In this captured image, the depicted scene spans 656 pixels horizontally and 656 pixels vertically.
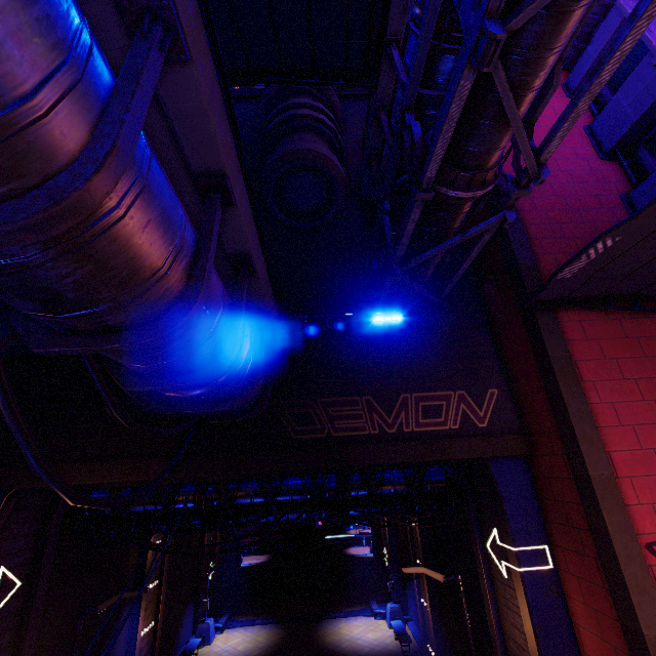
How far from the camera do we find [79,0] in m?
2.29

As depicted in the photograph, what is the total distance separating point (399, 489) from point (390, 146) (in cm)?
1110

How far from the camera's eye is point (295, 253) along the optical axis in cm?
1147

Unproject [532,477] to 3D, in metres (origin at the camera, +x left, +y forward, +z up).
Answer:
(-5.38, 8.63, -3.93)

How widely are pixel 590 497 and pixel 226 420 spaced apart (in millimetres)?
7767

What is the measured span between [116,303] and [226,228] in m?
2.05

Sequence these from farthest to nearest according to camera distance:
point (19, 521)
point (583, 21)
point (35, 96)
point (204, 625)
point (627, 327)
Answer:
point (204, 625)
point (19, 521)
point (627, 327)
point (583, 21)
point (35, 96)

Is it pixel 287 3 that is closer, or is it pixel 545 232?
pixel 287 3

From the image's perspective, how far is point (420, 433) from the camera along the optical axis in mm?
8734

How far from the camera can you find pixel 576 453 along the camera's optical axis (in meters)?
6.88

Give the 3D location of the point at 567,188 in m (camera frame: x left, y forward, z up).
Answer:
(-7.17, 9.82, 4.19)

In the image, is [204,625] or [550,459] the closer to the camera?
[550,459]

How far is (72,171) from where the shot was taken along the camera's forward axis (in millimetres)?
1724

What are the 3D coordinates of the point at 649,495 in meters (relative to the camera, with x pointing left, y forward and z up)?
(-6.47, 6.60, -3.37)

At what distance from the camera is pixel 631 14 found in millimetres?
4027

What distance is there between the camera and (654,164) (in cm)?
943

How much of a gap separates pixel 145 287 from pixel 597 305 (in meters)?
9.48

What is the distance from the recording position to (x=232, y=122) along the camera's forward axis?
4.96m

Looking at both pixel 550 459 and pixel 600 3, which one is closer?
pixel 550 459

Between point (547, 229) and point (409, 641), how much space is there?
20.6m

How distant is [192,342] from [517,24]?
527 centimetres

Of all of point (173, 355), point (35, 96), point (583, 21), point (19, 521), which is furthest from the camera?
point (19, 521)

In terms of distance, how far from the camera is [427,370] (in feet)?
31.4
